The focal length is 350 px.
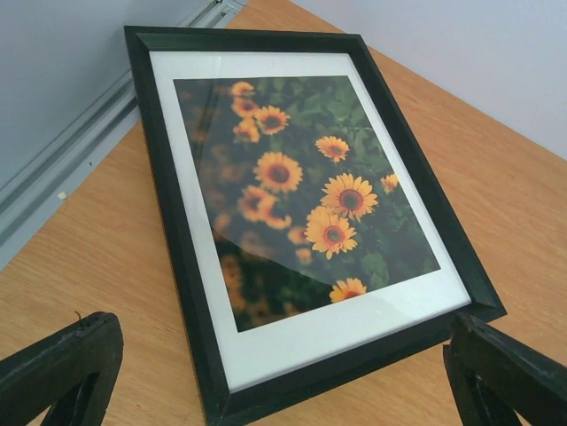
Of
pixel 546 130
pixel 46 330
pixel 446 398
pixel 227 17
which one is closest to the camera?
pixel 46 330

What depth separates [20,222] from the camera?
0.312 meters

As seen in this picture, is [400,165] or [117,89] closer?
[117,89]

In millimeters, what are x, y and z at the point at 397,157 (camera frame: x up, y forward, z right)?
(71, 467, 158)

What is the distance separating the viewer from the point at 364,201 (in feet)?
1.373

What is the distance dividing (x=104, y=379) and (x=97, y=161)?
1.047ft

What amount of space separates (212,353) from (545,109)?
609 millimetres

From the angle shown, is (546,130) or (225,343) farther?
(546,130)

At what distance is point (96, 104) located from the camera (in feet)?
1.282

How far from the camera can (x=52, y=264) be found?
299 mm

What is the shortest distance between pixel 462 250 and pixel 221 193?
29.6cm

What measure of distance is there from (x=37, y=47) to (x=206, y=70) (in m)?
0.187

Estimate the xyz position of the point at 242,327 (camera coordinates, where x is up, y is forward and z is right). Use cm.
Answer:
(-10.6, 31.6, -3.5)

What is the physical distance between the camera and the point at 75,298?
293 millimetres

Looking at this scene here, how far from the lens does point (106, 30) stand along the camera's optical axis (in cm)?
36.3

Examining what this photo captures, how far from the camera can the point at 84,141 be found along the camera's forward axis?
1.197ft

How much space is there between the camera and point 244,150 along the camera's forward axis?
0.401 meters

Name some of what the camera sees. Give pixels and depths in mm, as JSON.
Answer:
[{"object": "white mat", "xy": [310, 333], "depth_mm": 331}]
